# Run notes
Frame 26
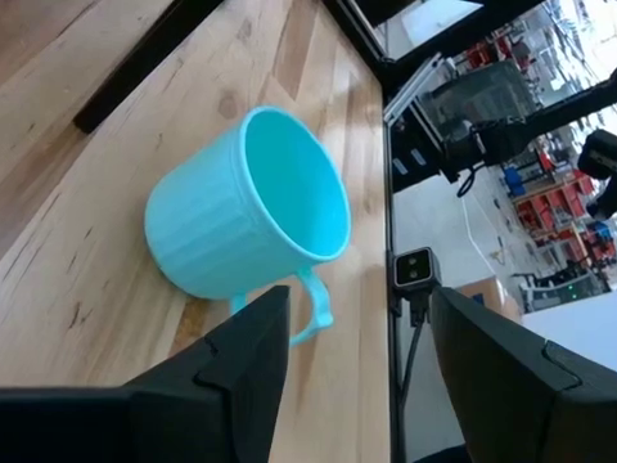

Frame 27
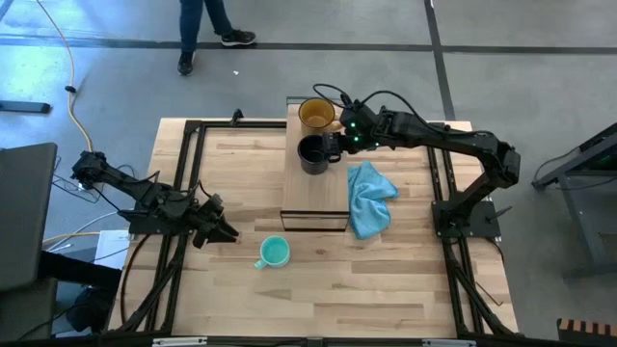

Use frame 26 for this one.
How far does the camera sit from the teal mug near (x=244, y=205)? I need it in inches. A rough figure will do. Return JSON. {"result_in": 7}
